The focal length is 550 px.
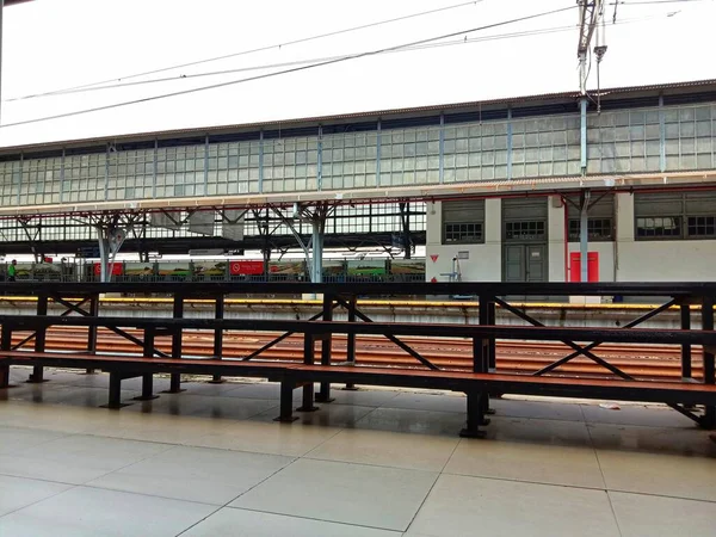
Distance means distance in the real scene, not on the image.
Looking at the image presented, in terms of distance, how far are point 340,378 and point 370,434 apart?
23.3 inches

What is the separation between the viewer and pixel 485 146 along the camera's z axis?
969 inches

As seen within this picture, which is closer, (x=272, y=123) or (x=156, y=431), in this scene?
(x=156, y=431)

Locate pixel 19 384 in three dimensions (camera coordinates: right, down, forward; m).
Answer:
(-4.78, 1.65, 7.73)

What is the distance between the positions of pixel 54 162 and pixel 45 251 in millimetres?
10233

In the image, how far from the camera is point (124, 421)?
5656 mm

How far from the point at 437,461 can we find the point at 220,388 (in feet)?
13.6

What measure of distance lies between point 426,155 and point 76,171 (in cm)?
1993

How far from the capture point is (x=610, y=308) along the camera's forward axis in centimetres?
1550

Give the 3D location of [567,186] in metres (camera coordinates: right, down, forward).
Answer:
(6.98, -2.72, 18.22)

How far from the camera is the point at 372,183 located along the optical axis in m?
25.8

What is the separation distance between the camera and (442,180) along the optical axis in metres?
25.0

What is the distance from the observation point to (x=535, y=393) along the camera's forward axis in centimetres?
477

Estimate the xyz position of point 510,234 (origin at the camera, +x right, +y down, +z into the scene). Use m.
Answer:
(6.61, -1.48, 23.77)

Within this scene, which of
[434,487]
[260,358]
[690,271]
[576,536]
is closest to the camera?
[576,536]

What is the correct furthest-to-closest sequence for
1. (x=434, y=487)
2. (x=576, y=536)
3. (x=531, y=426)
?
(x=531, y=426) > (x=434, y=487) > (x=576, y=536)

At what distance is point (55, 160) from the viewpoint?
31516mm

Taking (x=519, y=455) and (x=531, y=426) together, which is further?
(x=531, y=426)

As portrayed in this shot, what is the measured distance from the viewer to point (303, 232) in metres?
35.2

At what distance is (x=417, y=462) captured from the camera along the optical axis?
431 centimetres

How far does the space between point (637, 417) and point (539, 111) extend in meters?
20.7

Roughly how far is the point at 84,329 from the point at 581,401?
1184 cm
